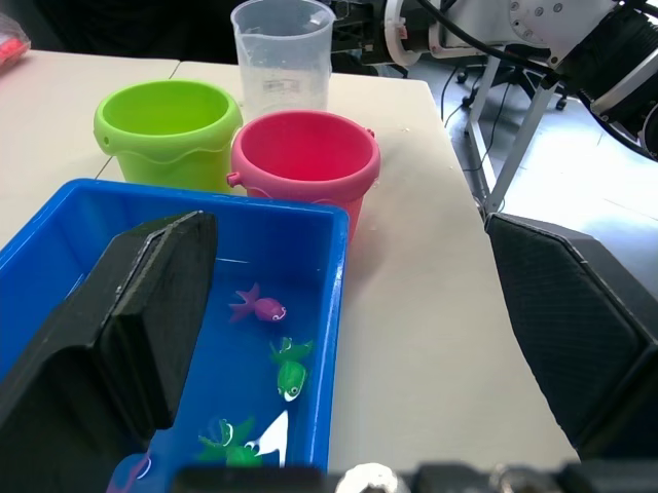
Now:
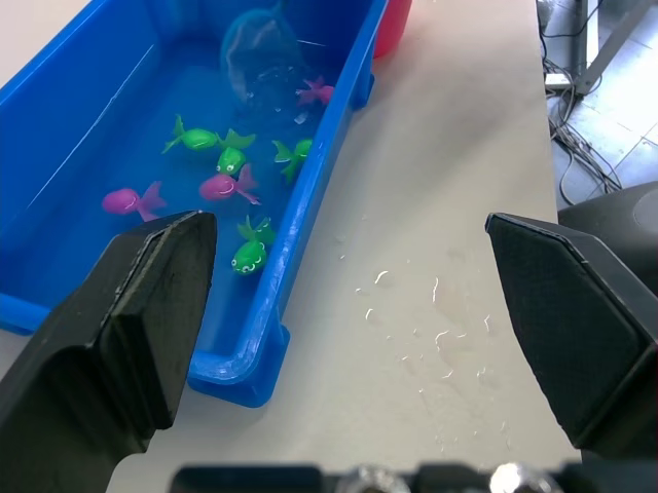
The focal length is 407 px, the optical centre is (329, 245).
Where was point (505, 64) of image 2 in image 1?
[427, 239]
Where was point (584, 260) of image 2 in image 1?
on the gripper
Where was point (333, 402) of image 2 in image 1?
out of view
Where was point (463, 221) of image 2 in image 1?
[420, 440]
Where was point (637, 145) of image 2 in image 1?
hidden
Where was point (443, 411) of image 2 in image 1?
out of view
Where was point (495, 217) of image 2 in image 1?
on the gripper
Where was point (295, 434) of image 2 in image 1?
out of view
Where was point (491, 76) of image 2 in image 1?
[417, 253]
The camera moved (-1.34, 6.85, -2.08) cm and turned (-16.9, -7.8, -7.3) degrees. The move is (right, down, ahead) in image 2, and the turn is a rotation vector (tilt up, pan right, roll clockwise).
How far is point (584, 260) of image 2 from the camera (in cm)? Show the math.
In image 1: it moves with the camera, so can't triangulate
Depth by eye ≈ 6.7 cm
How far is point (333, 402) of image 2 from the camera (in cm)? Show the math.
In image 1: out of view, so can't triangulate
Depth by eye ≈ 21.8 cm
